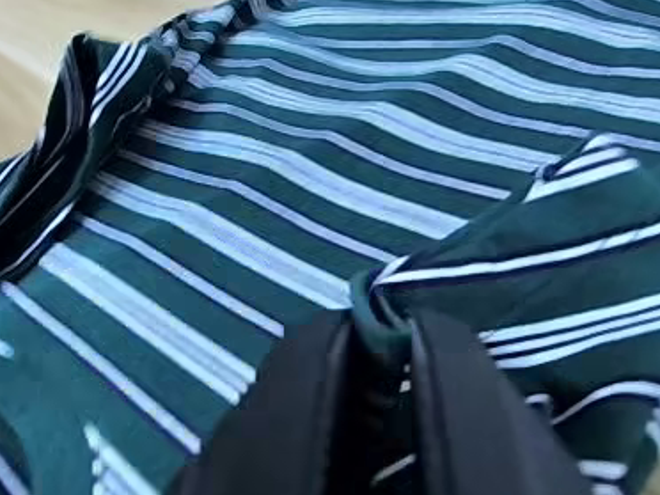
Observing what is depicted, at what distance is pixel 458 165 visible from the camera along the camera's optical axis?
167 mm

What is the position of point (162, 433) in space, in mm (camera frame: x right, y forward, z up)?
(-43, 142, -48)

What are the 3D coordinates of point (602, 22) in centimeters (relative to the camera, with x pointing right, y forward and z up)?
(9.8, 18.9, 8.1)

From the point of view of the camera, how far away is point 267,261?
0.168m

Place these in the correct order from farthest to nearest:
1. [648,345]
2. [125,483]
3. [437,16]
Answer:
[437,16]
[125,483]
[648,345]

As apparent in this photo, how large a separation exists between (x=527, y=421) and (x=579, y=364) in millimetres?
35

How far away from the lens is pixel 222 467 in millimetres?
69

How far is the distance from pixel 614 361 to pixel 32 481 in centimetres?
14.3

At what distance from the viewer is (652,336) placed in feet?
0.316

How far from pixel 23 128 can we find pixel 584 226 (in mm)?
293

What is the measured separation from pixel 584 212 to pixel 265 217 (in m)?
0.102

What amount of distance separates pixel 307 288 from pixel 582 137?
94 millimetres

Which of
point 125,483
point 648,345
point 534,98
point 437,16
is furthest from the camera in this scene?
point 437,16

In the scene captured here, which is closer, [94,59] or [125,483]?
[125,483]

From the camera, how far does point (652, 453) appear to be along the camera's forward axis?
9.2 cm

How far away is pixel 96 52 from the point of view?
0.243m

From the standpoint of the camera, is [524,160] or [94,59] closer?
[524,160]

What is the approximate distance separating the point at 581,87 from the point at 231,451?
0.161 meters

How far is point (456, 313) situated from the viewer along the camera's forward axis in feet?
0.371

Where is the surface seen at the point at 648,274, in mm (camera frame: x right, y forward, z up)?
(64, 103, -5)

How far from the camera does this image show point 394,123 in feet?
0.621

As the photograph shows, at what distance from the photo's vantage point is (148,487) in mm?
133

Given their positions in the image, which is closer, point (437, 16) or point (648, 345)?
point (648, 345)
